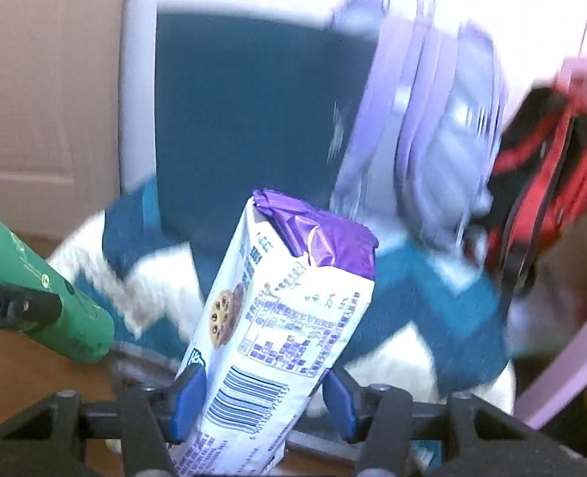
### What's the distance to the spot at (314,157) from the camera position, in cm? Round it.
Maybe 39 cm.

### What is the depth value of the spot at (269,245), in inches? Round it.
That's 4 in.

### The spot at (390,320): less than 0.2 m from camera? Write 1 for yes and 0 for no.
0

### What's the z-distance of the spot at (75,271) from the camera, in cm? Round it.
Approximately 45 cm.

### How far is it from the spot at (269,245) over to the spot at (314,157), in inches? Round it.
That's roughly 12 in.

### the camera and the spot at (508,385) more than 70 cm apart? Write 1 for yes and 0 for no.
0

